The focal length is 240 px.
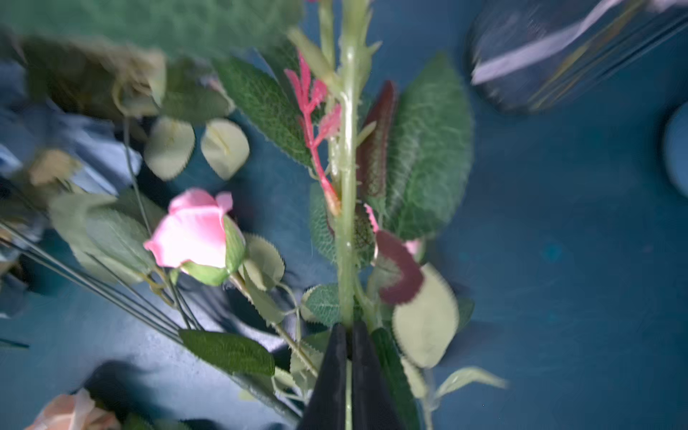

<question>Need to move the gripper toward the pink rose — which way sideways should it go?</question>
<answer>left</answer>
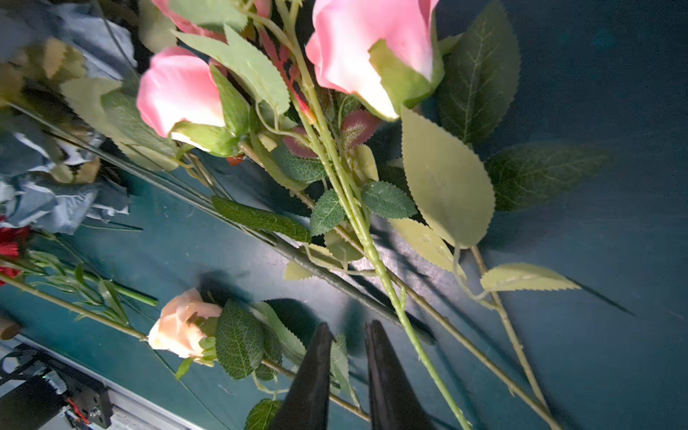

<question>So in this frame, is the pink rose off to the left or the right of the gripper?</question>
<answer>left</answer>
